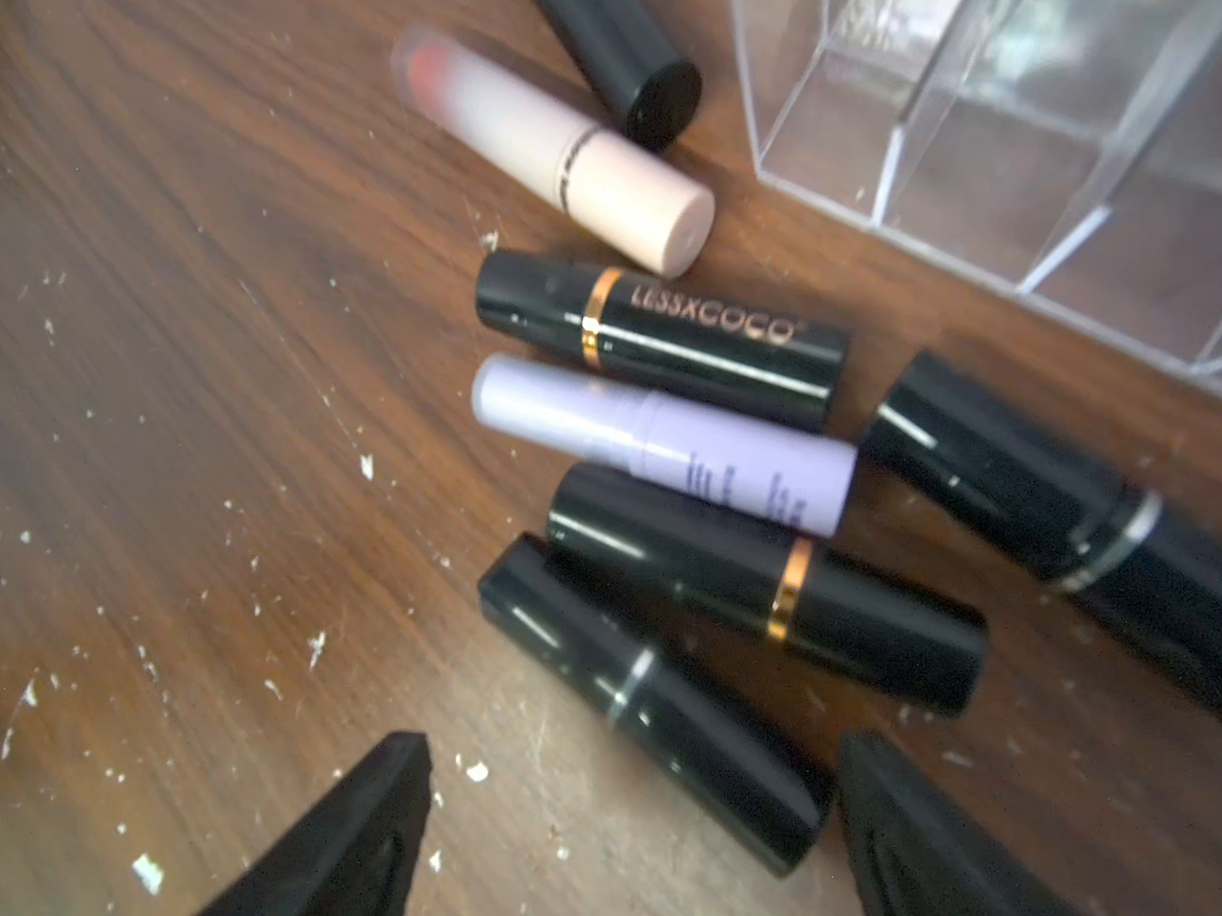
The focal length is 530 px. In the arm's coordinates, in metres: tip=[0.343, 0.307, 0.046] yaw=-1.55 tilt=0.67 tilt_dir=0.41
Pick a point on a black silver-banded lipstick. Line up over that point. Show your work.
Black silver-banded lipstick: pixel (645, 695)
Where the gripper would land: (625, 743)
Offset right in the image ≈ 0.004 m
Offset up in the image ≈ 0.010 m
Image right, in the arm's axes = (cos(yaw), sin(yaw)) = (cos(-1.55), sin(-1.55)) = (0.021, -1.000)
Image up, in the arm's axes = (-sin(yaw), cos(yaw)) = (1.000, 0.021)
Move = offset right · image right + offset up · image up = 0.004 · (0.021, -1.000) + 0.010 · (1.000, 0.021) = (0.010, -0.004) m
Goal = tip + move = (0.343, 0.307) + (0.010, -0.004) = (0.353, 0.303) m
Length of the move = √(0.010² + (-0.004)²) = 0.011 m
Lined up before the move (within 0.02 m)? 0.011 < 0.02, so yes
